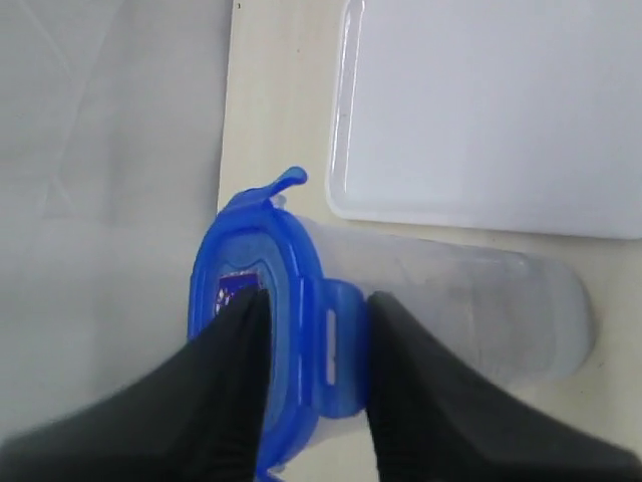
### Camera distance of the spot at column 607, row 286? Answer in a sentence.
The photo places the spot at column 607, row 286 at a depth of 22.7 cm.

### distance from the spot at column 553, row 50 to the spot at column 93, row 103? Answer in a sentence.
The segment joining the spot at column 553, row 50 and the spot at column 93, row 103 has a length of 44.6 cm.

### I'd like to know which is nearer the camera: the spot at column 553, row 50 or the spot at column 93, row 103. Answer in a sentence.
Out of the spot at column 553, row 50 and the spot at column 93, row 103, closest to the camera is the spot at column 553, row 50.

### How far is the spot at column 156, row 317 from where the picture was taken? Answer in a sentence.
The range from the camera to the spot at column 156, row 317 is 55.7 cm.

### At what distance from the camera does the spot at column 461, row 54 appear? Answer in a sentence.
From the lens, the spot at column 461, row 54 is about 30.1 cm away.

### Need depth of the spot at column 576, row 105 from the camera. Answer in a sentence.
The z-distance from the camera to the spot at column 576, row 105 is 24.2 cm.

